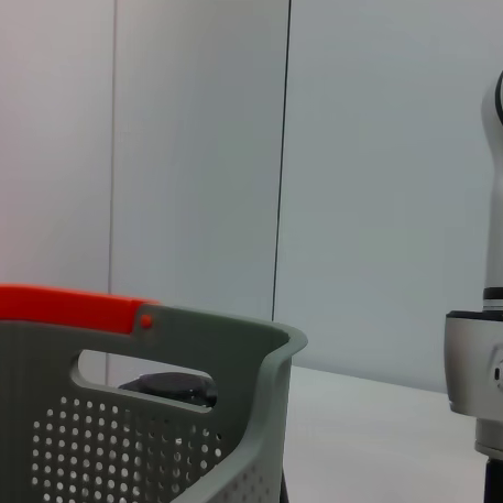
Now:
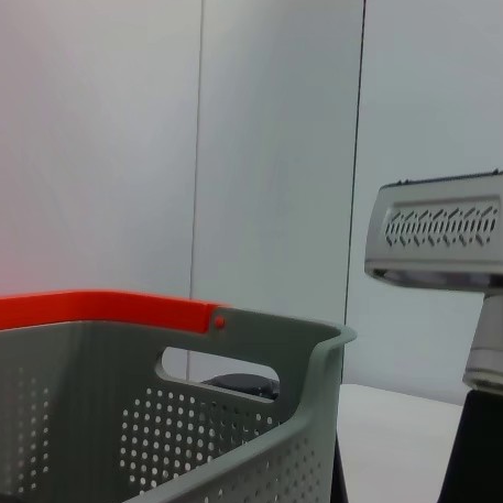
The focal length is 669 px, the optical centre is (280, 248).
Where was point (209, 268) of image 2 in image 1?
[130, 252]
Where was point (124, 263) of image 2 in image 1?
[32, 250]
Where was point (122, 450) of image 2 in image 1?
[34, 466]
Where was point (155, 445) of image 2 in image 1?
[73, 460]
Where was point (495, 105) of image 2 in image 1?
[429, 77]
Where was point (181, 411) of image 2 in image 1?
[102, 422]
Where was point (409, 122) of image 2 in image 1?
[341, 94]
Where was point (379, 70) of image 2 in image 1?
[308, 37]
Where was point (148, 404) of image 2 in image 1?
[62, 415]
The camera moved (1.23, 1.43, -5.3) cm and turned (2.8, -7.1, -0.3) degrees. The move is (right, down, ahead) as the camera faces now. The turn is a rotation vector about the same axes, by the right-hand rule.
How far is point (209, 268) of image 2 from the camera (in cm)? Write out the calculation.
In image 1: (130, 252)
Lens distortion: small
With the camera's turn undone = (130, 252) rotated by (-2.8, 7.1, 0.3) degrees = (215, 284)
Parallax in y = 284 − 268 = 16 px
Pixels from centre = 284 − 248 = 36 px
Depth = (focal length × move down − pixels from centre × move ahead) ÷ parallax = (669 × 1.43 − 36 × (-5.3)) ÷ 16 = (956.67 − (-190.8)) ÷ 16 = 1147.47 ÷ 16 = 71.7 cm
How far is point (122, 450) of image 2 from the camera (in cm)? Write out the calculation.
In image 1: (34, 466)
Lens distortion: small
With the camera's turn undone = (34, 466) rotated by (-2.8, 7.1, 0.3) degrees = (120, 493)
Parallax in y = 493 − 450 = 43 px
Pixels from centre = 493 − 248 = 245 px
Depth = (focal length × move down − pixels from centre × move ahead) ÷ parallax = (669 × 1.43 − 245 × (-5.3)) ÷ 43 = (956.67 − (-1298.5)) ÷ 43 = 2255.17 ÷ 43 = 52.4 cm
